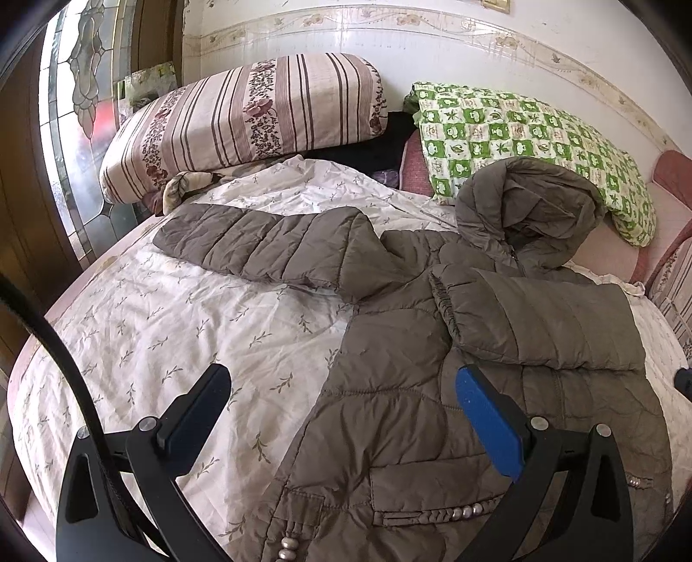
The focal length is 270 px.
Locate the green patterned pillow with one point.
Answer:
(519, 134)

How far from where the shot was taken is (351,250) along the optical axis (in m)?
0.301

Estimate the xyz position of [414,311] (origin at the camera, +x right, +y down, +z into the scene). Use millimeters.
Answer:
(74, 23, 272)

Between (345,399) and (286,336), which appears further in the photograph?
(286,336)

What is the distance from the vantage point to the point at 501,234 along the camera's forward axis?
0.413 metres

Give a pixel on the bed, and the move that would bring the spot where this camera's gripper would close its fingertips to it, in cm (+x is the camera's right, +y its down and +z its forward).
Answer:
[143, 328], offset (-24.5, 1.3, 12.5)

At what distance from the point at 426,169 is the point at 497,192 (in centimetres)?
20.0

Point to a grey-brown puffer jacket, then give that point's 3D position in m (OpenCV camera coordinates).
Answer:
(389, 381), at (0.038, 0.078, 0.214)

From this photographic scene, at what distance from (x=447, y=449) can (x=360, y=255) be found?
0.709ft

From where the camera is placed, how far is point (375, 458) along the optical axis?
6.72 inches

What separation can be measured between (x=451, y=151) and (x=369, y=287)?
35.8cm

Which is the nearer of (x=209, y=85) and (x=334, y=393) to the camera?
(x=334, y=393)

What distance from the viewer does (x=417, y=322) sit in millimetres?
263

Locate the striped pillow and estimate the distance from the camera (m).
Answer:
[241, 122], 0.451 m

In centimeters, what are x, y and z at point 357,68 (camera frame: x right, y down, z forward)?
(3.1, -50.8, 45.6)

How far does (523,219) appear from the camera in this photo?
1.215 ft

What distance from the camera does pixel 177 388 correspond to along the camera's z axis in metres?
0.209

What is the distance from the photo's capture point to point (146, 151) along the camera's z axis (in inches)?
17.15

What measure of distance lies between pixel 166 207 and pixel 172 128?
203 millimetres

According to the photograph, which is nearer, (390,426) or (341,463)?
(341,463)

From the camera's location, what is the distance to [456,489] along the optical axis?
146mm
